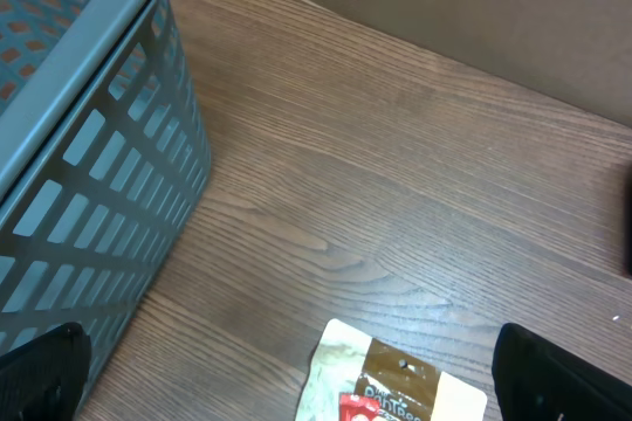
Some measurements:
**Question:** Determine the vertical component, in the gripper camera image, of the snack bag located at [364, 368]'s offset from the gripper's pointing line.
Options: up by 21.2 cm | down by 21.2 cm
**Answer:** down by 21.2 cm

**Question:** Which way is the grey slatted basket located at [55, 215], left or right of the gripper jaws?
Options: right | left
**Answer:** left

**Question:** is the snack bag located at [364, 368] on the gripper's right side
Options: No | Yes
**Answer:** Yes

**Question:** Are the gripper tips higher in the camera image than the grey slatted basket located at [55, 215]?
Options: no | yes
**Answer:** no

